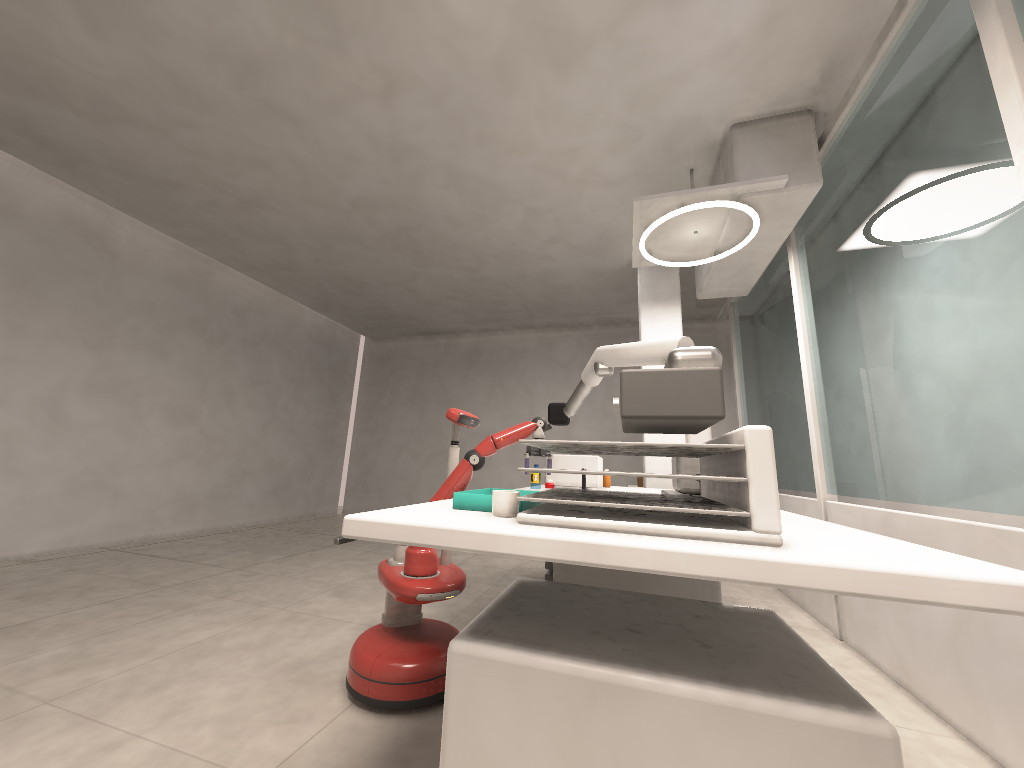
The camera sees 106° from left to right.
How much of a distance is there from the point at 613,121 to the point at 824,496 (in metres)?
2.702

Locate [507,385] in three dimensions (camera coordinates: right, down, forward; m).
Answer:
(-0.071, 0.024, 6.066)

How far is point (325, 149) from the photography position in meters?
2.765

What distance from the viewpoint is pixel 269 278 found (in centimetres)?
481.9

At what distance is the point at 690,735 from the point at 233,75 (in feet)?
11.433

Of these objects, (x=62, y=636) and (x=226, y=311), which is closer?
(x=62, y=636)

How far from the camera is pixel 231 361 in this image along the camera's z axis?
15.657ft

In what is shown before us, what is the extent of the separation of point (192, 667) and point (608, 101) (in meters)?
3.578

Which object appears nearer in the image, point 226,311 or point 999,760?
point 999,760

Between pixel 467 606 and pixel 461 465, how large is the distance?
131.8 centimetres

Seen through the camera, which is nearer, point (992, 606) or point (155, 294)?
point (992, 606)

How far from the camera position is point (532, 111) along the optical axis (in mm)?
2398

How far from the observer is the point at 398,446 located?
638.8 centimetres

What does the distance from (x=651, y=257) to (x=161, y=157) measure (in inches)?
150.08

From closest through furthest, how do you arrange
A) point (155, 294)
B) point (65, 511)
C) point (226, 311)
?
point (65, 511) < point (155, 294) < point (226, 311)

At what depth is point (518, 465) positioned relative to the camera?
5.740 m

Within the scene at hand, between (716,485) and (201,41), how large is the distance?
325.0 cm

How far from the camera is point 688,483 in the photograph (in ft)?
5.483

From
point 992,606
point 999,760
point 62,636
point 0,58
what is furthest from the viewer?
point 0,58

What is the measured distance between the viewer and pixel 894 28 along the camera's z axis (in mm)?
1677

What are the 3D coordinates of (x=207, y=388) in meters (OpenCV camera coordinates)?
(-3.576, 0.053, 4.493)

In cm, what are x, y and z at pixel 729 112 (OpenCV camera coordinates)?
(133.4, -166.5, 234.7)

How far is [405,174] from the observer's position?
116.99 inches
